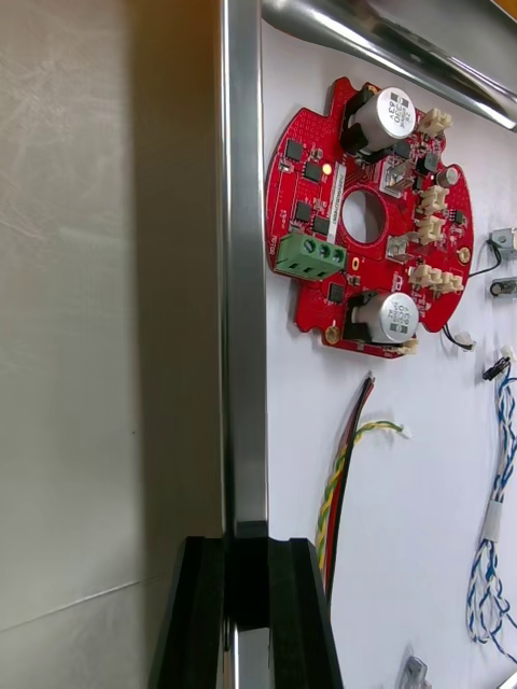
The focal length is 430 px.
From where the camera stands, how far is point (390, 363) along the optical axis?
18.3cm

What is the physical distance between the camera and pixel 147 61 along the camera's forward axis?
113 millimetres

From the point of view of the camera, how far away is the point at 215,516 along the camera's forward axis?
0.132 meters

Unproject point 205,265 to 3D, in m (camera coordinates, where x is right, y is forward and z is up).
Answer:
(-0.013, 0.125, 0.023)

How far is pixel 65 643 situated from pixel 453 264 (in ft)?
0.646

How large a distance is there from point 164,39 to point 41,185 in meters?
0.054

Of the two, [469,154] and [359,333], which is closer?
[359,333]

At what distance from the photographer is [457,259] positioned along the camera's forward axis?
19.0 cm

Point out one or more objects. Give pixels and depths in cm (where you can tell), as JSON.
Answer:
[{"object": "metal tray", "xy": [242, 324]}, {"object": "round red circuit board", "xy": [367, 216], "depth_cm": 16.8}]

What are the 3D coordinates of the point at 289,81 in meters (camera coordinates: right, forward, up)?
(0.014, 0.153, 0.095)

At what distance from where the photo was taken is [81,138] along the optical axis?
105 mm

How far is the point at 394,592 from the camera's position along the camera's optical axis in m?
0.192

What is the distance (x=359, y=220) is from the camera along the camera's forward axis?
0.166m

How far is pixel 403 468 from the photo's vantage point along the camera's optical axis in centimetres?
19.2

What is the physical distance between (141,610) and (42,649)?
2.6 centimetres

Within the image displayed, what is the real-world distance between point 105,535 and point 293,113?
0.151m

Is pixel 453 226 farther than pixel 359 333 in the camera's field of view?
Yes

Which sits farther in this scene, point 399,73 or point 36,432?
point 399,73
